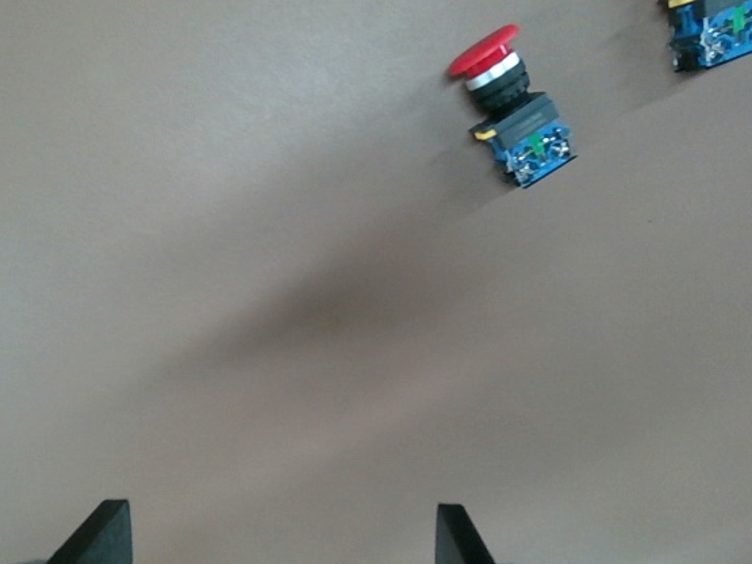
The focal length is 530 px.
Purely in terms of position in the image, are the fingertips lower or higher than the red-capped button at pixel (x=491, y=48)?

lower

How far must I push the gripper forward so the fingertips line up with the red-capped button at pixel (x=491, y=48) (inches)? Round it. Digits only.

5

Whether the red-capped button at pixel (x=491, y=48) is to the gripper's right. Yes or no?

yes

